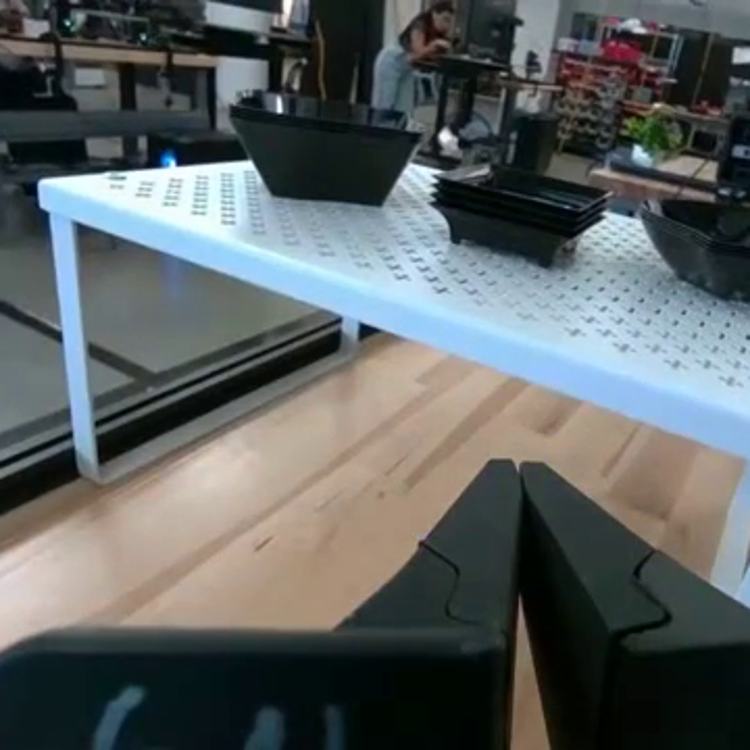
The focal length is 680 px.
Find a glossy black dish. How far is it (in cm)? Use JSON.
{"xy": [332, 148], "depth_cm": 29.8}
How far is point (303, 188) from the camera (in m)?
0.310
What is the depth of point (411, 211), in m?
0.328
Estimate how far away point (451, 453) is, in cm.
42.3
